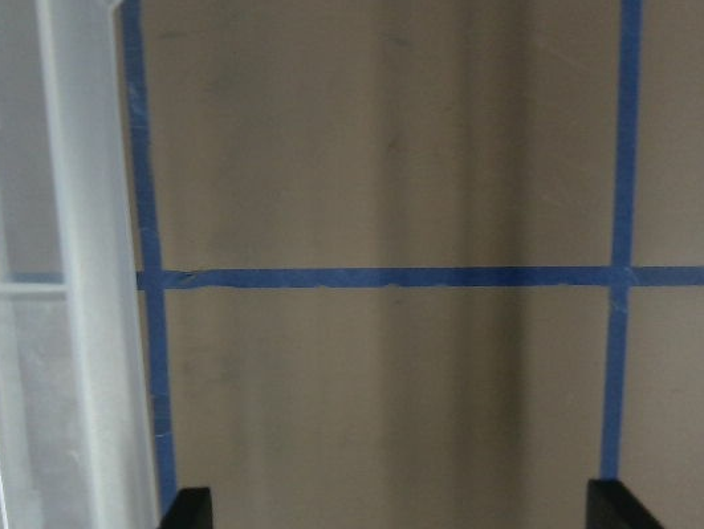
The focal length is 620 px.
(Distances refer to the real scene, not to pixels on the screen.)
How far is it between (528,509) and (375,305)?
0.464 feet

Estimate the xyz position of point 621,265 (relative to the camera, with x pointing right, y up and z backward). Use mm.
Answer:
(137, -1, -314)

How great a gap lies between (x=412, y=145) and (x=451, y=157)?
0.020 m

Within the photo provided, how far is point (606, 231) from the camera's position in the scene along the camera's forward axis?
0.311 meters

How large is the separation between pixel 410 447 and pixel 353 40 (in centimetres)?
21.1

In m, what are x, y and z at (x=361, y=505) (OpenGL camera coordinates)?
(0.005, -0.133, -0.337)

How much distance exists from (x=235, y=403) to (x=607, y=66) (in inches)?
9.97

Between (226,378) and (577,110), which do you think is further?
(226,378)

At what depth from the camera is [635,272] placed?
31.4cm

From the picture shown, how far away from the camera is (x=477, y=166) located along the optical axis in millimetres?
307

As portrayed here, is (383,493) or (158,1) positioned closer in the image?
(158,1)

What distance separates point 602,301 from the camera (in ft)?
1.039

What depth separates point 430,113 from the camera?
11.97 inches

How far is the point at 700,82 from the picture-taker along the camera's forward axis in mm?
299

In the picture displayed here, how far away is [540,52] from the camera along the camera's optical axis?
0.979 feet

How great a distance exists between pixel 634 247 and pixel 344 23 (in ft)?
0.597

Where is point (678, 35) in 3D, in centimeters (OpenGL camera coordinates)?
(15.6, 11.0, -29.6)

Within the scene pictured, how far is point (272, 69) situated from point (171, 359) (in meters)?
0.158

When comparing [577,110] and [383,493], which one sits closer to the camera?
[577,110]

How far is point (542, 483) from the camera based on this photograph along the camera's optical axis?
333mm

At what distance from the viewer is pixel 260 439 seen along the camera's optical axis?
0.332 m
